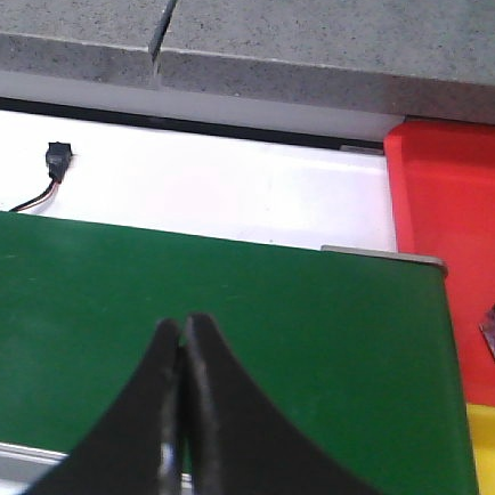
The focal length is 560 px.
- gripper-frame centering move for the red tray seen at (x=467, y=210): 9 in to the right / 4 in down
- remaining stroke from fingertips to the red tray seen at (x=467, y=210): 14 in
